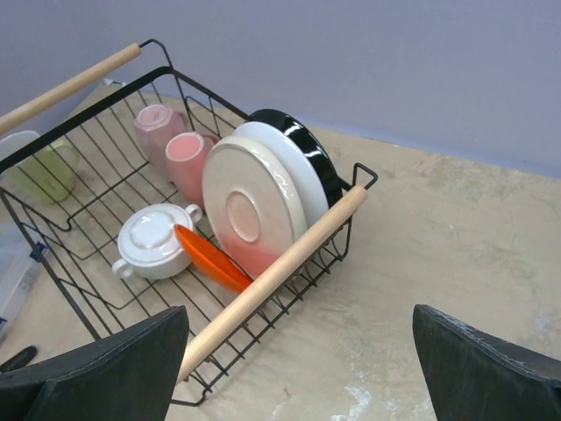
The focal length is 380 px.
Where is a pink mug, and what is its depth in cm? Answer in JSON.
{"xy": [190, 145], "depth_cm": 55.1}
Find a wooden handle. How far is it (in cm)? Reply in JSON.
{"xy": [25, 111], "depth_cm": 52.0}
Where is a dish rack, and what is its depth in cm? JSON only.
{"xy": [77, 224], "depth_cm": 64.6}
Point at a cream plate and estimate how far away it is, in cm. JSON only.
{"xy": [250, 195], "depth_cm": 47.7}
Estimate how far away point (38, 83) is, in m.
0.767
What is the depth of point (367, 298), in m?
0.529
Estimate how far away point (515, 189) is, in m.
0.606
